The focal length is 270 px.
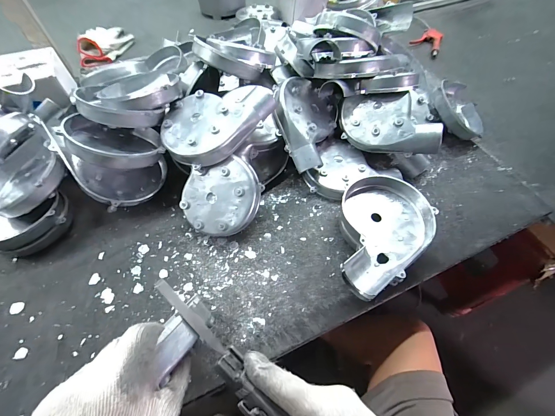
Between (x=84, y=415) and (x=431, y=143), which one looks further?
(x=431, y=143)

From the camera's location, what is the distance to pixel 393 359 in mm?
531

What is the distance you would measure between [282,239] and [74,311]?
34.6cm

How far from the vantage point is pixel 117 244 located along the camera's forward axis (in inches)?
18.74

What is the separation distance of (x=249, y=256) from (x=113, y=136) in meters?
0.33

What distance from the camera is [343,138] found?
57.9cm

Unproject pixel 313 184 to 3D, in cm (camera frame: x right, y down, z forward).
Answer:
(7.2, -4.6, 54.3)

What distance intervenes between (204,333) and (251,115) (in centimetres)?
34.1

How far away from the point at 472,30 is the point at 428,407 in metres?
1.00

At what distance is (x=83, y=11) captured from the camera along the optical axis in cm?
88.7

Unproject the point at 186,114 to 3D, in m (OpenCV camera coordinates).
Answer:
(-0.157, -0.163, 0.471)

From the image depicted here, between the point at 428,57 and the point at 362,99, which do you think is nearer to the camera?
the point at 362,99

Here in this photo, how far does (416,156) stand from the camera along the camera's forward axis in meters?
0.55

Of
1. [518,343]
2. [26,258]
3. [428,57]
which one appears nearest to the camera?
[26,258]

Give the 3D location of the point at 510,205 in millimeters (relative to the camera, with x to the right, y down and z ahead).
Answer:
(445, -4, 518)

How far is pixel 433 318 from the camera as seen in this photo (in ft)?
3.47

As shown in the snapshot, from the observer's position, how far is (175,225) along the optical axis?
501 millimetres

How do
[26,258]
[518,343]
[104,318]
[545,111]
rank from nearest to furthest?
[104,318] → [26,258] → [545,111] → [518,343]

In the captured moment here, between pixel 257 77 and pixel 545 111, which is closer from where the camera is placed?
pixel 257 77

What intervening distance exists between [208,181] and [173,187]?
101 millimetres

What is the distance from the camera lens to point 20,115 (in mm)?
485

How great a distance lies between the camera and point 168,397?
8.88 inches

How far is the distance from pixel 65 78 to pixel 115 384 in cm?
68.6
